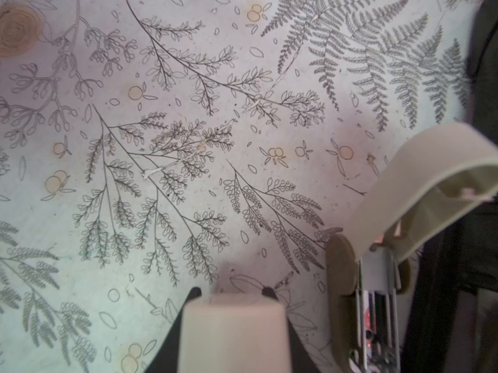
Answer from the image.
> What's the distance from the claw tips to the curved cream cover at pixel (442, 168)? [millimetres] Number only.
87
